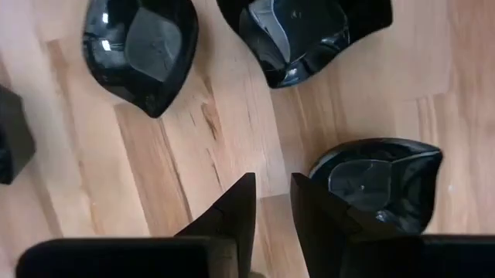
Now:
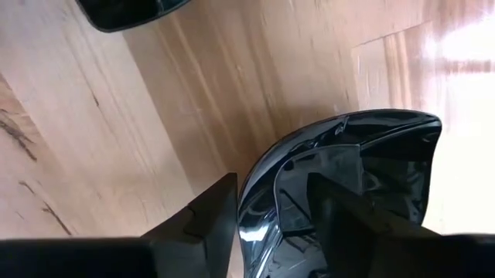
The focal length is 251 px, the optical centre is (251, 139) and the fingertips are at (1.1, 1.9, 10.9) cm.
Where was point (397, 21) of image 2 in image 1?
[428, 89]
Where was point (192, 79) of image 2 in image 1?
[298, 112]
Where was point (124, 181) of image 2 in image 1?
[251, 158]
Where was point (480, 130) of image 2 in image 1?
out of view
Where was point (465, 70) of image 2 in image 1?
[484, 127]
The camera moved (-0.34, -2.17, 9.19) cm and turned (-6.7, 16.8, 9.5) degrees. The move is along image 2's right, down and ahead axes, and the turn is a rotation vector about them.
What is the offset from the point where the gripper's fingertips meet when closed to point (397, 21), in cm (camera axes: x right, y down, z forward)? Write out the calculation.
Same point in image 1: (428, 89)
Lens distortion: small
Corrected for the turn = (428, 89) rotated by (6.7, -16.8, -9.5) degrees = (327, 47)
Parallax in x = 327 - 397 = -70 px
Pixels from centre = 327 - 251 = 76 px
Depth = (focal length * move right - pixels from centre * move ahead) / parallax = (251 * (-0.34) - 76 * 9.19) / (-70) = (-85.34 - 698.44) / (-70) = -783.78 / (-70) = 11.2 cm
Right of the camera = (x - centre x) * depth / focal length = (397 - 251) * 11.2 / 251 = 6.5 cm
Down from the camera = (y - centre y) * depth / focal length = (21 - 139) * 11.2 / 251 = -5.3 cm
From the fingertips = (right, down, depth) - fingertips = (6.5, -5.3, 11.2) - (1.1, 1.9, 10.9) = (5.4, -7.2, 0.3) cm
Between the fingers? no
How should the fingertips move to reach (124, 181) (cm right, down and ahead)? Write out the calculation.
Same point in image 1: (251, 158)
Lens distortion: small
Corrected for the turn = (251, 158) rotated by (6.7, -16.8, -9.5) degrees = (176, 135)
Parallax in x = 176 - 124 = 52 px
Pixels from centre = 176 - 251 = -75 px
Depth = (focal length * move right - pixels from centre * move ahead) / parallax = (251 * (-0.34) - (-75) * 9.19) / 52 = (-85.34 - (-689.25)) / 52 = 603.91 / 52 = 11.6 cm
Right of the camera = (x - centre x) * depth / focal length = (124 - 251) * 11.6 / 251 = -5.9 cm
Down from the camera = (y - centre y) * depth / focal length = (181 - 139) * 11.6 / 251 = 1.9 cm
From the fingertips = (right, down, depth) - fingertips = (-5.9, 1.9, 11.6) - (1.1, 1.9, 10.9) = (-7.0, 0.0, 0.7) cm
Between the fingers? no
